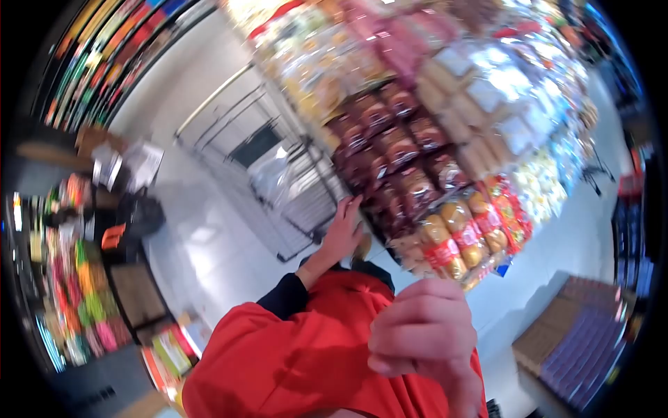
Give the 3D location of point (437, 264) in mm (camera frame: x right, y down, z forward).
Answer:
(257, 138, 471)

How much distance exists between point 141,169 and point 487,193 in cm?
309.3

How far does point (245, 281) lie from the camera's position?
1.81m

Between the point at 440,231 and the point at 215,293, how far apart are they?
2.17m

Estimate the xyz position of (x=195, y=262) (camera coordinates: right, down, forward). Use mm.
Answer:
(-1422, 563, 1836)

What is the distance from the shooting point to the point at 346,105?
486mm

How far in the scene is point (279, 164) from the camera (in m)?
1.12

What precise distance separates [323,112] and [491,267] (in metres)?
0.62

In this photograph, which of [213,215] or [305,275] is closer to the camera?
[305,275]

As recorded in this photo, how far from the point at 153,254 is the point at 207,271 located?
0.86 m

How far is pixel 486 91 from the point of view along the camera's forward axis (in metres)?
0.29

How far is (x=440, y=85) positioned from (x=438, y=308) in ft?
1.42

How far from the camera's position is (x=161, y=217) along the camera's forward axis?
6.131ft

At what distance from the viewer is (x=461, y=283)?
17.75 inches

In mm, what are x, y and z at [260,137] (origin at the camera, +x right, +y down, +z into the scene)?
(-373, -365, 1016)

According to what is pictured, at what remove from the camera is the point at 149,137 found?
1.76m

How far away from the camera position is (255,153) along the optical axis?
42.70 inches

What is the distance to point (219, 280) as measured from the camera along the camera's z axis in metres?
1.84

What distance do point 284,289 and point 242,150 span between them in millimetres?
808
